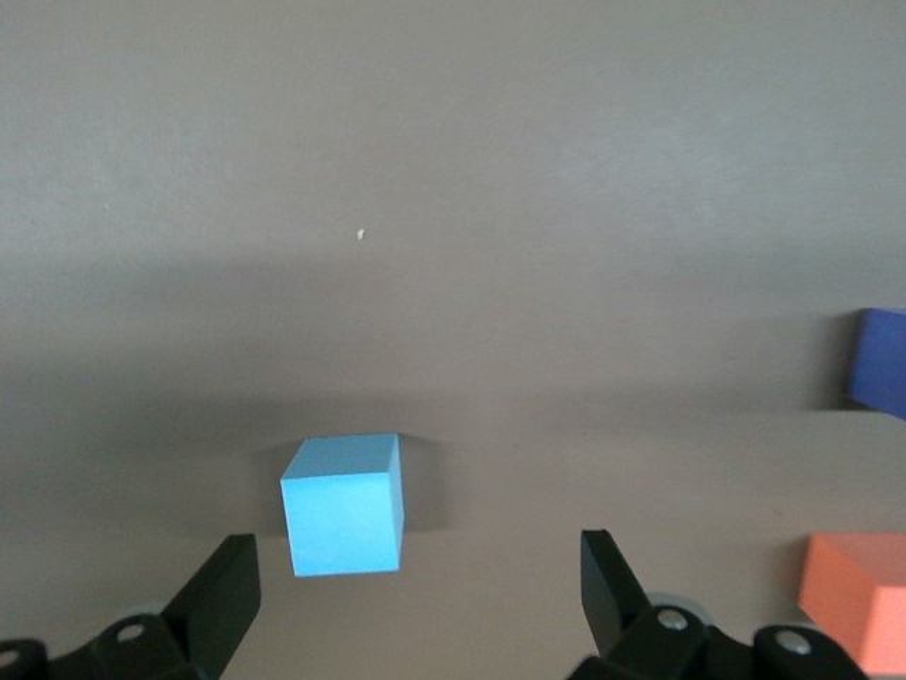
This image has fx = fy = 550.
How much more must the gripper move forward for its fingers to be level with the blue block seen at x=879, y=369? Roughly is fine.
16 centimetres
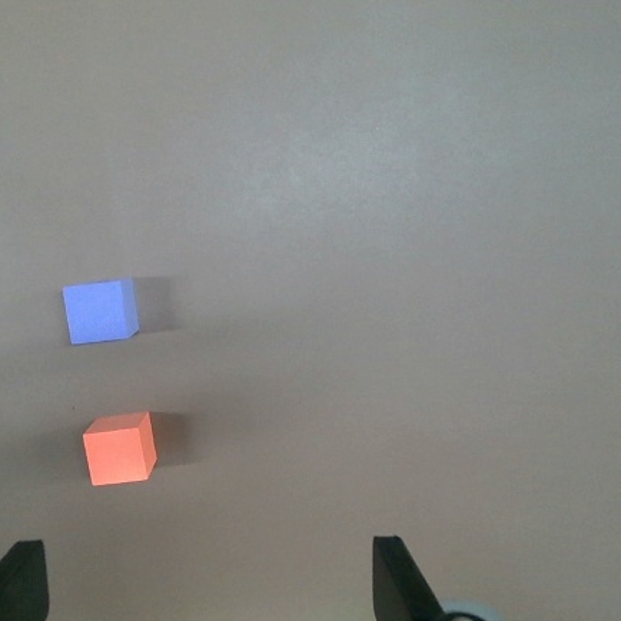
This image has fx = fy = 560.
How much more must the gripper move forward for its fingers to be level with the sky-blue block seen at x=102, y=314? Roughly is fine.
41 centimetres
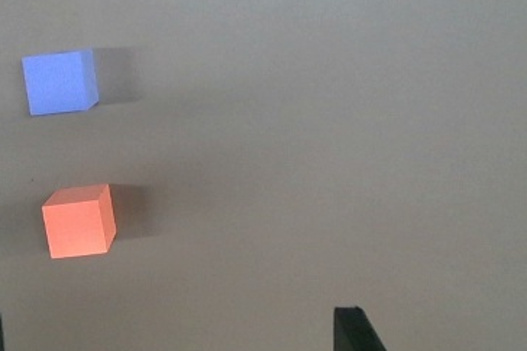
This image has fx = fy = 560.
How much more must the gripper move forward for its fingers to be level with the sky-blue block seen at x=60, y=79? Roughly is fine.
41 centimetres
